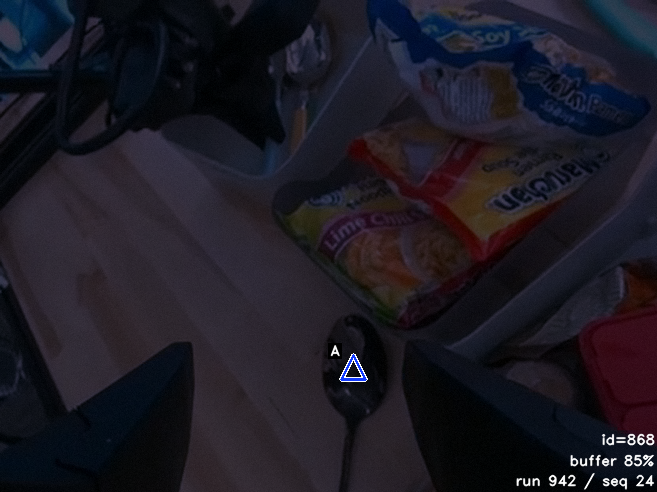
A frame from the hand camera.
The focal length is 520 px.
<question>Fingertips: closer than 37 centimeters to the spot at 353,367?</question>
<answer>yes</answer>
